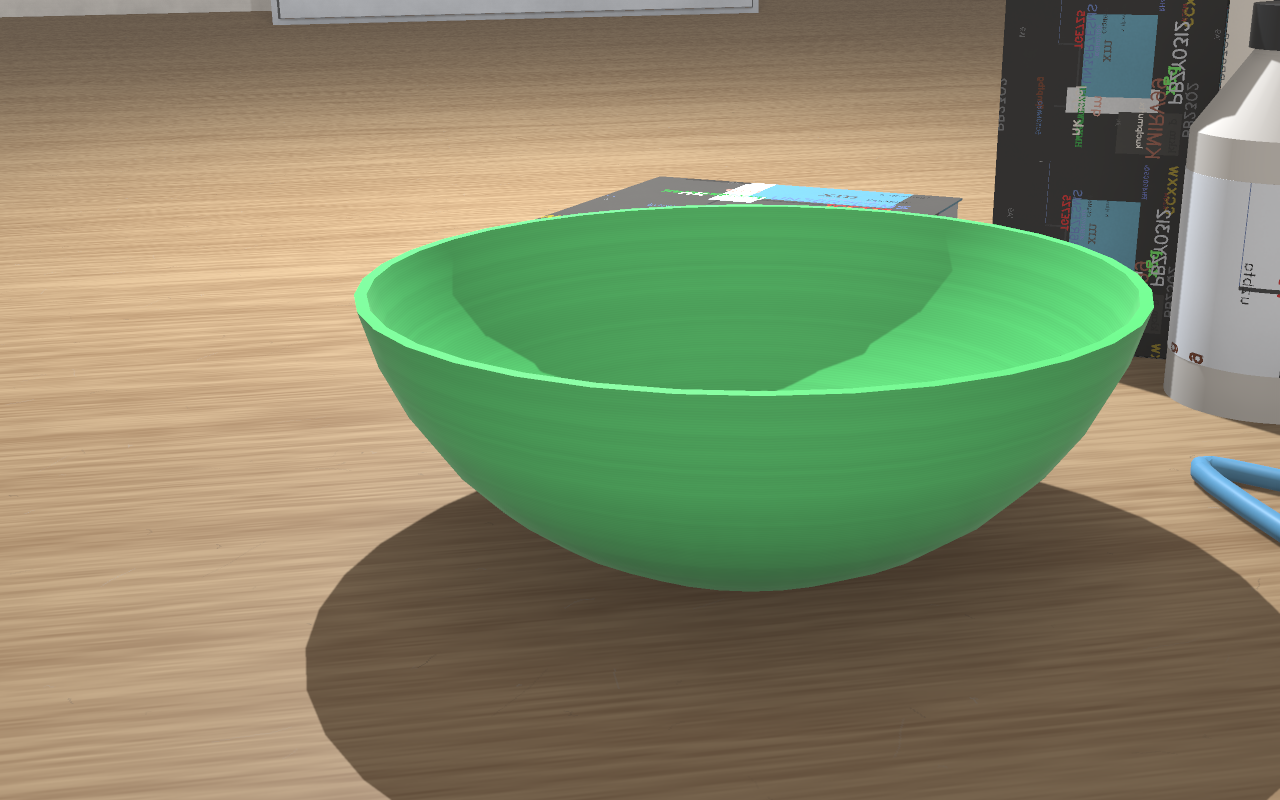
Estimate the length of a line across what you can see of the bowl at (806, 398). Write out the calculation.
True size ≈ 15.5 cm
Edge pixels: (397, 398), (1107, 398)
Apparent size = 1107 - 397 = 710 px
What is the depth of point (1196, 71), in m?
0.48
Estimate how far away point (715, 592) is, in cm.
34.3
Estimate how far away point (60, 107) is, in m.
1.30
